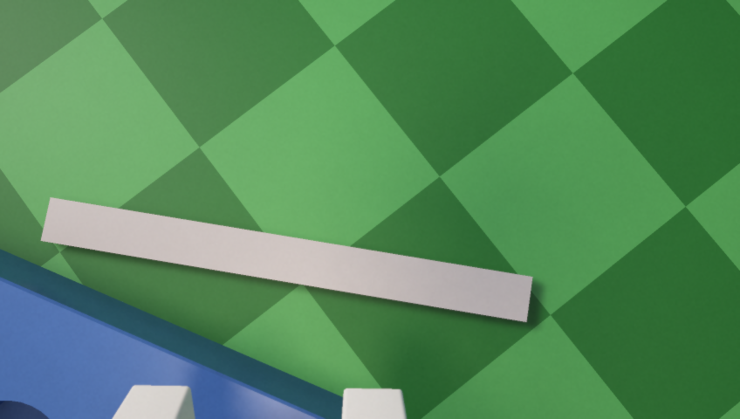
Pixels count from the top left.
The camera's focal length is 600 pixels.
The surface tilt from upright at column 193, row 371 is 90 degrees.
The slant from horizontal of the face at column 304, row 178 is 0 degrees.
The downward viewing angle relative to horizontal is 84 degrees.
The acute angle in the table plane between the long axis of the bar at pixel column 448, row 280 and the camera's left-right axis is 9 degrees.
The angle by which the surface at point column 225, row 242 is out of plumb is 90 degrees.
